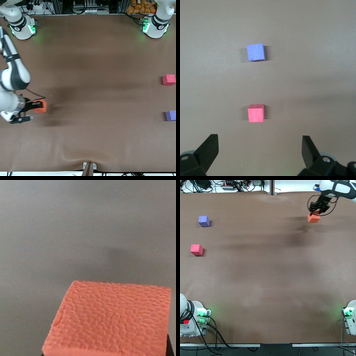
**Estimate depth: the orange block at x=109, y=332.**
13.6 centimeters.

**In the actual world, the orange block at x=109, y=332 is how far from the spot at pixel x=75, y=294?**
3.4 centimeters.

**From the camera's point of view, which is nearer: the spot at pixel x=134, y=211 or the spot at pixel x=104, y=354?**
The spot at pixel x=104, y=354.

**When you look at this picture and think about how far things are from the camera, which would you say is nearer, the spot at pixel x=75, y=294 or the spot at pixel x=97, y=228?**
The spot at pixel x=75, y=294.

